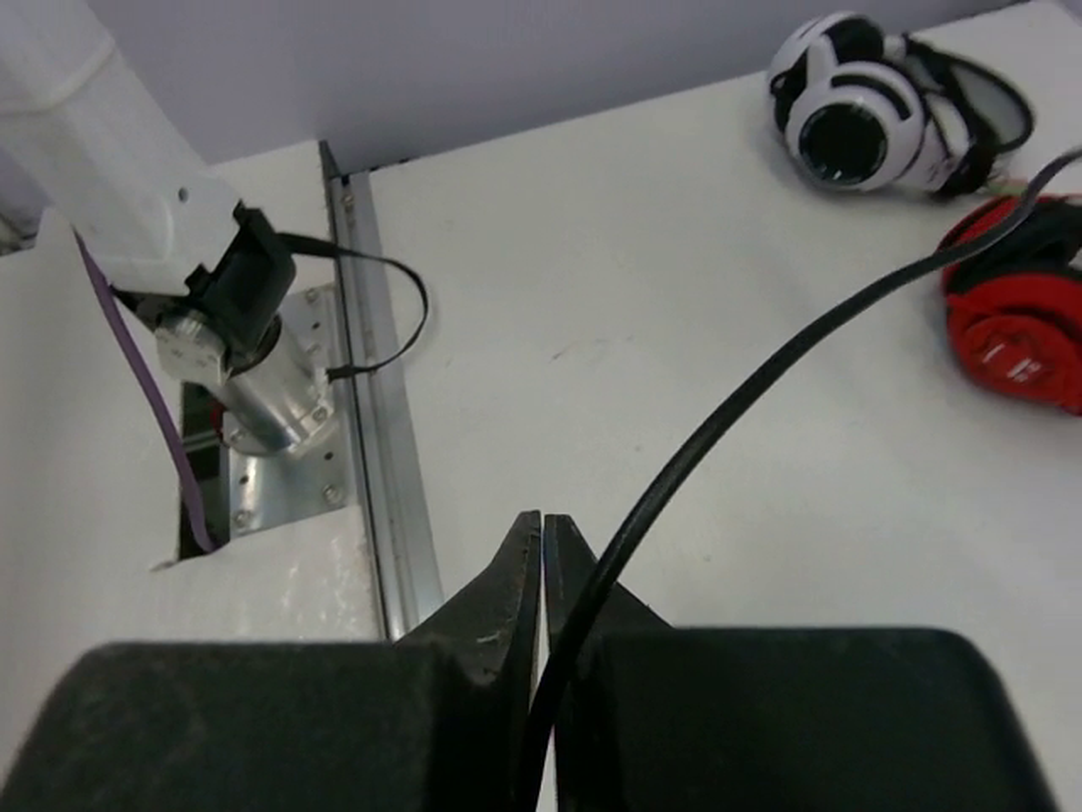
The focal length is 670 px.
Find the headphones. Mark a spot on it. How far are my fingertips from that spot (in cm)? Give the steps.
Where the fingertips would meet: pixel (540, 515), depth ≈ 14.9 cm
Headphones: pixel (863, 126), depth ≈ 47.7 cm
Forward = object depth - fingertip depth = 47.7 - 14.9 = 32.8 cm
Right of the fingertips ≈ 22.9 cm
Down from the fingertips ≈ -22.9 cm
Distance = sqrt(forward^2 + right^2 + down^2) = sqrt(32.8^2 + 22.9^2 + (-22.9)^2) = 46.1 cm
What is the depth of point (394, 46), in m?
0.58
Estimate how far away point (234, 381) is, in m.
0.40
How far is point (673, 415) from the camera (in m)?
0.45
